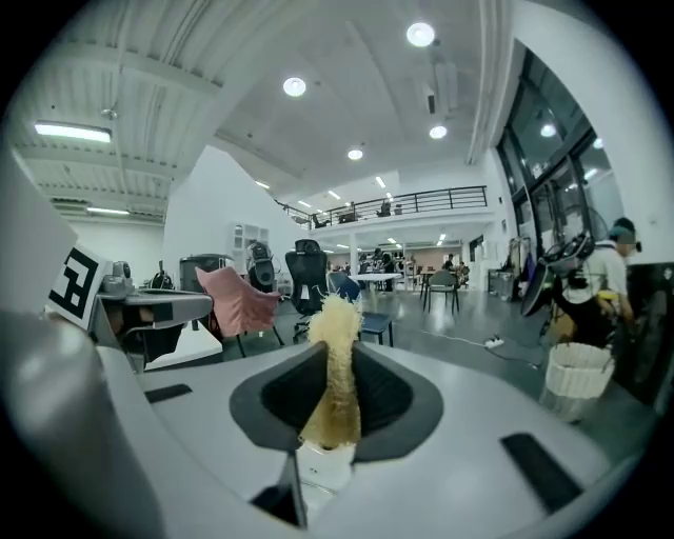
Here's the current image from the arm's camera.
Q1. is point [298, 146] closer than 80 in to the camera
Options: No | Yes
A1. No

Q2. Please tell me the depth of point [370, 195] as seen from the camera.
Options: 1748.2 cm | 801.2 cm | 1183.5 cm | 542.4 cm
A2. 542.4 cm

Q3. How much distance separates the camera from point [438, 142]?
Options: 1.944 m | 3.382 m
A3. 3.382 m

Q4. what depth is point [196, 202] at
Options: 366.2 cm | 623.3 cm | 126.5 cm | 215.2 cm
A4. 215.2 cm

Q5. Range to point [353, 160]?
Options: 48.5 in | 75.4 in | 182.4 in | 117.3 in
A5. 182.4 in

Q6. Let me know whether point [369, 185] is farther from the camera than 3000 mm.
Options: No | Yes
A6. Yes

